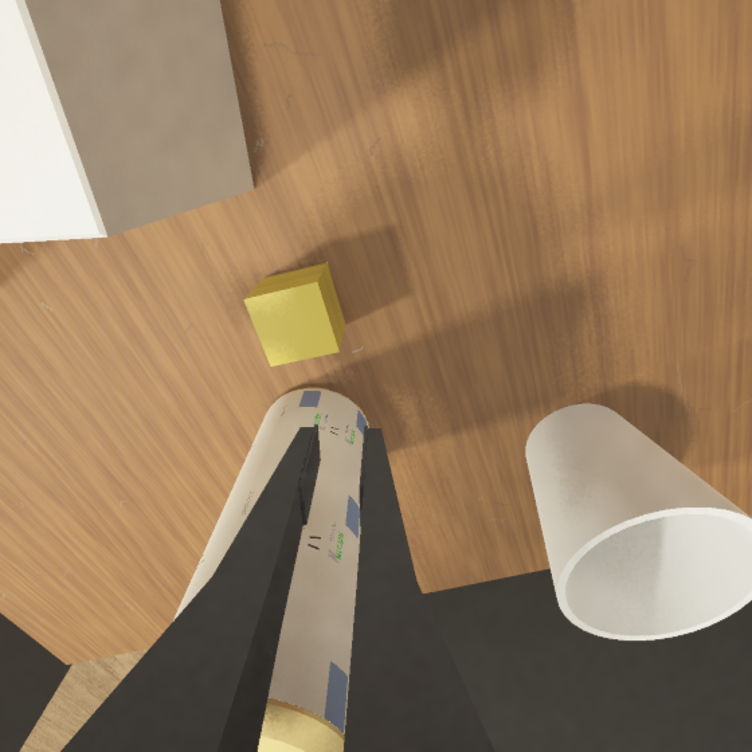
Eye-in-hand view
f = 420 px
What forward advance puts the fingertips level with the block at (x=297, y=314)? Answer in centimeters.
Approx. 5.6 centimeters.
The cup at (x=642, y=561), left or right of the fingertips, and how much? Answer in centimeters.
Around 12.4 centimeters right.
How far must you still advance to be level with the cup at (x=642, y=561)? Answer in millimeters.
About 35 millimeters.
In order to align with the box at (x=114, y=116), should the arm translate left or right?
The box at (x=114, y=116)? left.
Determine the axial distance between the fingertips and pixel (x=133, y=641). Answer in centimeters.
Still 8.5 centimeters.
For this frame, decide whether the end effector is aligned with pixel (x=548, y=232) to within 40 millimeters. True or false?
False
